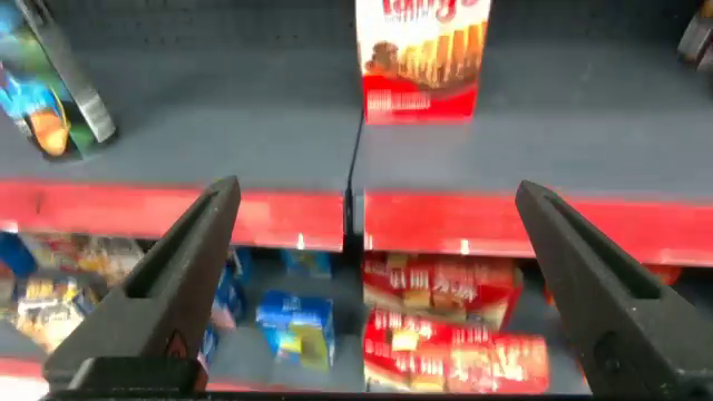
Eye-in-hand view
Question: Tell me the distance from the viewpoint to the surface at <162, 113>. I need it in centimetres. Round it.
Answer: About 36 cm.

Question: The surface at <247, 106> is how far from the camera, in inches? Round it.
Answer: About 14 in.

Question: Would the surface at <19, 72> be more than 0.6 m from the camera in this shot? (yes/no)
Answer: No.

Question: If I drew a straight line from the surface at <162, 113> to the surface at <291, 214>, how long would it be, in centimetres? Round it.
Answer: About 19 cm.

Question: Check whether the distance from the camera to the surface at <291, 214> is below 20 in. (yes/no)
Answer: Yes.

